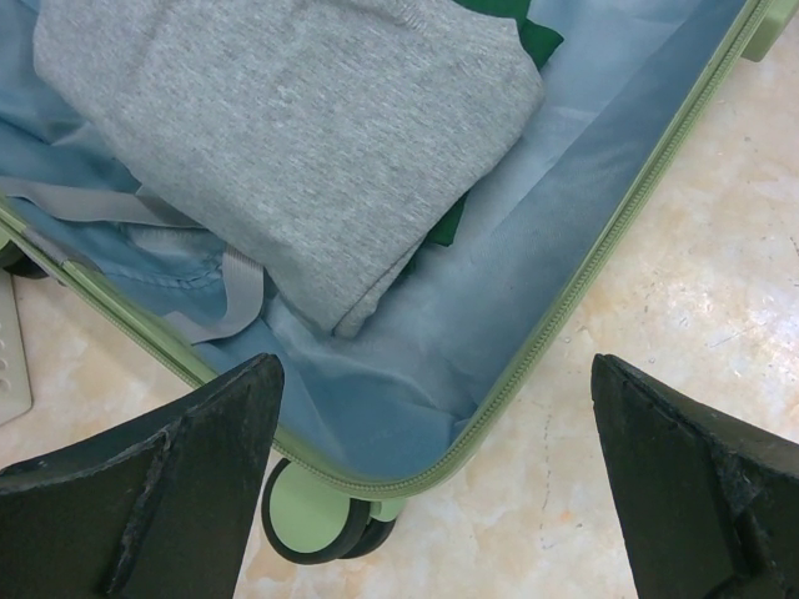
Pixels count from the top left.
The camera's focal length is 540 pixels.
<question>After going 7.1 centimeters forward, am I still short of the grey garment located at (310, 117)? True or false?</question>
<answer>True.</answer>
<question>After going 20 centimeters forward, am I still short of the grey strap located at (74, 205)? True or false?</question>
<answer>False.</answer>
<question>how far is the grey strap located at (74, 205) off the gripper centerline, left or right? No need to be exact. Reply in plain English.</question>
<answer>Roughly 21 centimeters left for the grey strap located at (74, 205).</answer>
